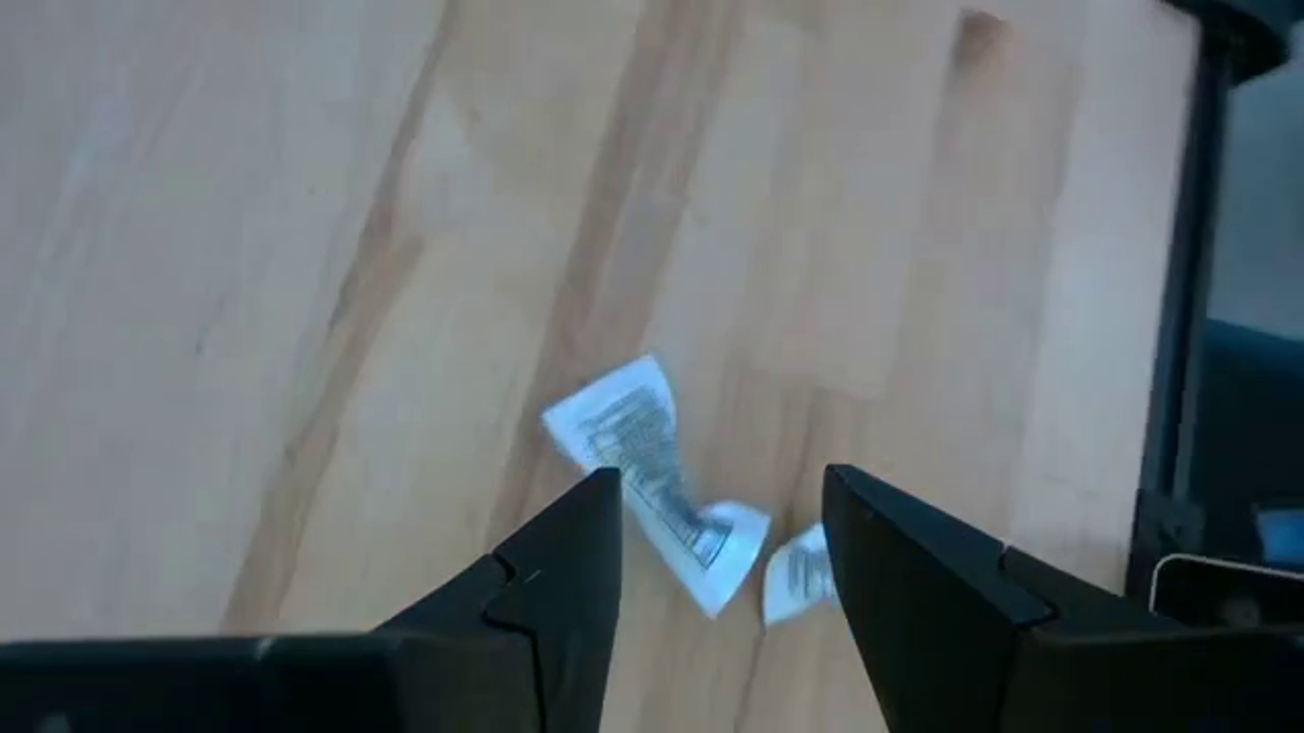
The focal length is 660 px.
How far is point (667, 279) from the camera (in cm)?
17.3
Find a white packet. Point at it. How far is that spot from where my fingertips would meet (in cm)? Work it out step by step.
Where the fingertips would meet: pixel (718, 488), depth ≈ 11.0 cm
White packet: pixel (608, 424), depth ≈ 15.9 cm
Ahead = object depth - fingertip depth = 15.9 - 11.0 = 4.9 cm
Right of the fingertips ≈ -2.2 cm
Down from the fingertips ≈ -0.7 cm
Straight-line distance = sqrt(ahead^2 + right^2 + down^2) = sqrt(4.9^2 + (-2.2)^2 + (-0.7)^2) = 5.4 cm
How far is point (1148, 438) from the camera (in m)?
0.20
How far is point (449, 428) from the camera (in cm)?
15.5
